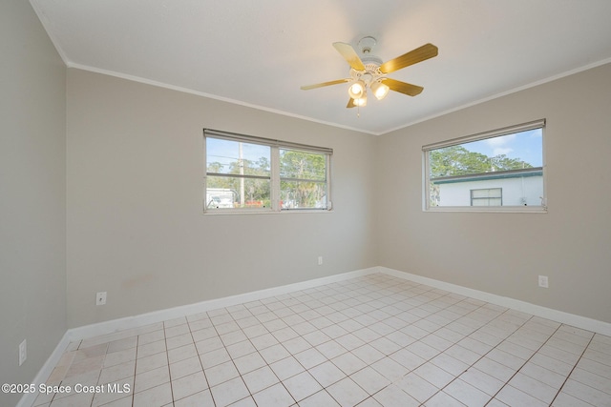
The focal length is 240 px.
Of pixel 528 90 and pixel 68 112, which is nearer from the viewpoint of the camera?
pixel 68 112

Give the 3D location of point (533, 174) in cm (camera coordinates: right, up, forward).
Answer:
(262, 33, 274)

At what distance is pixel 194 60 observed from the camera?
7.23 feet

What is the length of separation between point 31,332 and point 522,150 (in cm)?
475

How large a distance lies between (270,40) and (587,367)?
3510 mm

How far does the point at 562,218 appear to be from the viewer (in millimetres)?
2461

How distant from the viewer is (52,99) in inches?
74.9

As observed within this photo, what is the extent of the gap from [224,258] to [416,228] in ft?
9.58

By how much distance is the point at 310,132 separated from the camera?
3.66m

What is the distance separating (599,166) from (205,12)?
368cm

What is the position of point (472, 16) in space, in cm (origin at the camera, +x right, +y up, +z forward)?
(118, 133, 169)

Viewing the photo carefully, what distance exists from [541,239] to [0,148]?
14.6 ft

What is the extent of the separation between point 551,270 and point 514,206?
0.76 m

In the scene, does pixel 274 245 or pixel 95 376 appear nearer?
pixel 95 376

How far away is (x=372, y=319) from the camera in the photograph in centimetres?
257

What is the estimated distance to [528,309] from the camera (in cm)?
267

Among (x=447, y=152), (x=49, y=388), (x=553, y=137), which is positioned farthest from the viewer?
(x=447, y=152)

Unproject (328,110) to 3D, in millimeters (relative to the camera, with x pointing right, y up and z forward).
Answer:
(329, 1317, 3342)

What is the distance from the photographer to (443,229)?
136 inches

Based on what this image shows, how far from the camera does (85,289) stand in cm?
223

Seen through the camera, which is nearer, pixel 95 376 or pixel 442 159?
pixel 95 376

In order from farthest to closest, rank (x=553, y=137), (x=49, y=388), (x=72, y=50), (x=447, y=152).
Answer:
(x=447, y=152)
(x=553, y=137)
(x=72, y=50)
(x=49, y=388)

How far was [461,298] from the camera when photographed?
3107mm
